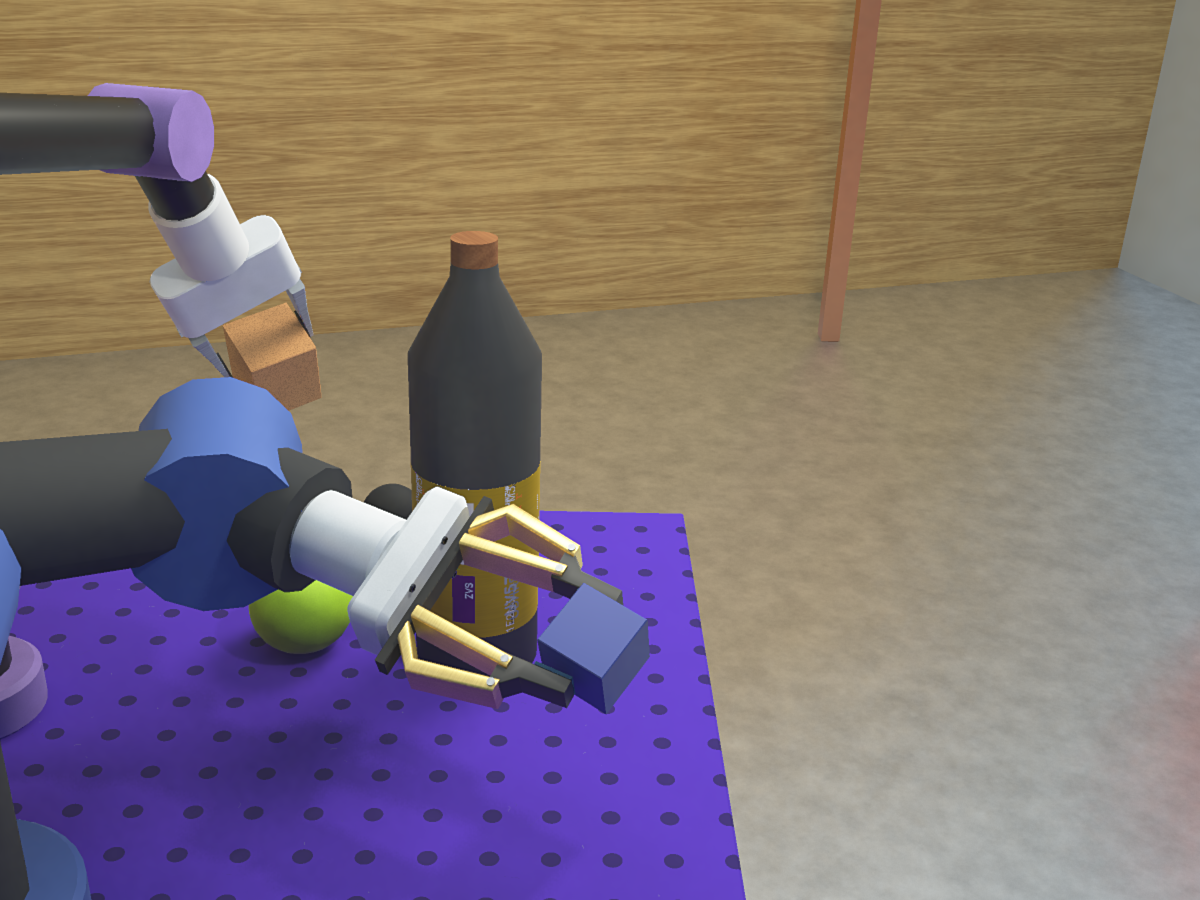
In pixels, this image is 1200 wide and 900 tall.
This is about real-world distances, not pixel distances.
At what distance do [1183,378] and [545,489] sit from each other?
6.141ft

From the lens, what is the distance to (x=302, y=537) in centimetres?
72.7

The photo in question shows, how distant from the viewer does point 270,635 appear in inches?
35.76

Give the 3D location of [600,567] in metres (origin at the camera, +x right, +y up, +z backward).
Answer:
(0.000, -0.096, -1.061)

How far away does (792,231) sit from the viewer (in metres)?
3.947

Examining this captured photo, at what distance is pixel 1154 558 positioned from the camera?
2629 mm

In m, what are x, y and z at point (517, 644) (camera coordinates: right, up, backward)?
(-0.058, -0.137, -0.912)

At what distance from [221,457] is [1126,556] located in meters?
2.318

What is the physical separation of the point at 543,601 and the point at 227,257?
1.247ft

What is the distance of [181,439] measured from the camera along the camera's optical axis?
72.6cm

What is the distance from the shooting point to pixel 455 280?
0.815 m

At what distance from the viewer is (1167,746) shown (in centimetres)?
208.1

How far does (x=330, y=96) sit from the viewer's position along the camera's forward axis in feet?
10.928

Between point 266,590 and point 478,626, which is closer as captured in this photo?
point 266,590

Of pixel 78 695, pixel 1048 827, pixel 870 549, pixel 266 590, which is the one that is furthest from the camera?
pixel 870 549

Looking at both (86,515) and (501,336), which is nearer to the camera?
(86,515)

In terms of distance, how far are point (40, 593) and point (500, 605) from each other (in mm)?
378
